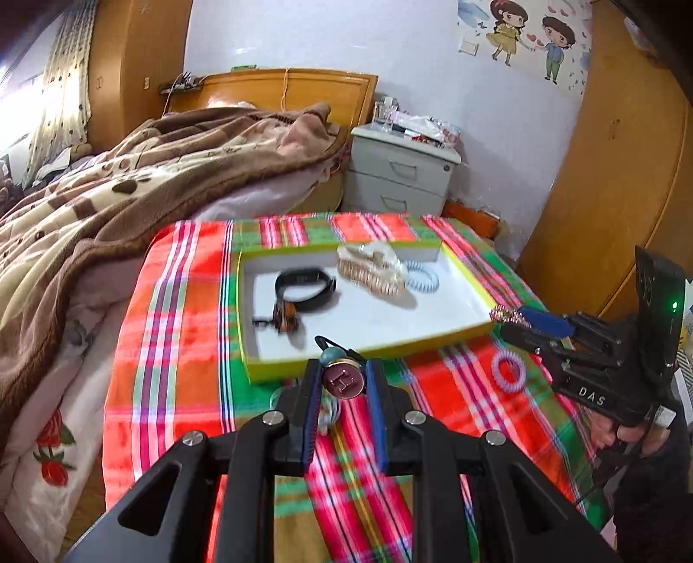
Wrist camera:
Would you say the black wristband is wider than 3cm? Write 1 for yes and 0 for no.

1

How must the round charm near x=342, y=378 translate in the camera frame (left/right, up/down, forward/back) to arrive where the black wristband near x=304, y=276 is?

4.3cm to the left, 6.0cm up, 17.6cm forward

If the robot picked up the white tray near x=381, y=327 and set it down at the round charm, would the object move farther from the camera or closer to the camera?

closer

